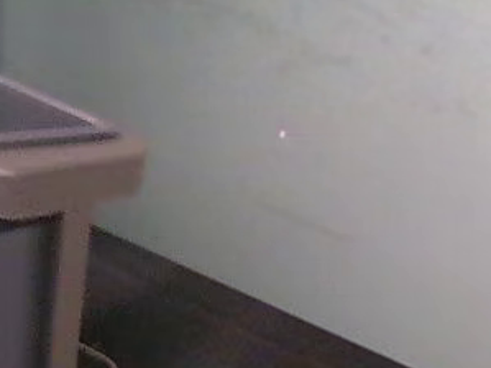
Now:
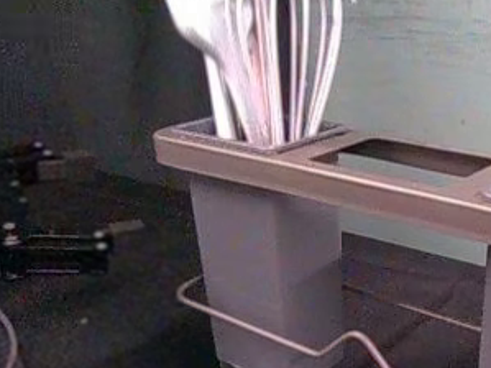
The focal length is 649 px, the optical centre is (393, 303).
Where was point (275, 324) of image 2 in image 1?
out of view
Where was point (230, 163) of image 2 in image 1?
out of view
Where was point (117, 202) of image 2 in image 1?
out of view
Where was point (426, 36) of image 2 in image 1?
out of view
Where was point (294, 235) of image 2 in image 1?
out of view
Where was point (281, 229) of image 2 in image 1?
out of view
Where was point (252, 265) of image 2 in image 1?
out of view
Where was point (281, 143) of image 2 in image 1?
out of view
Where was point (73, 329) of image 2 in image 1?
out of view
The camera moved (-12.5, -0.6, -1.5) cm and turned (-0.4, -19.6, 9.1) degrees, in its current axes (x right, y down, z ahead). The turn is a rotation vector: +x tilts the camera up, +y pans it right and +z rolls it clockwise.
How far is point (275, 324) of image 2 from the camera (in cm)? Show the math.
Match in image 1: out of view, so can't triangulate
Depth by eye ≈ 30.1 cm
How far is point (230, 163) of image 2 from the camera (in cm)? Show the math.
Match in image 1: out of view, so can't triangulate
Depth by eye ≈ 26.1 cm
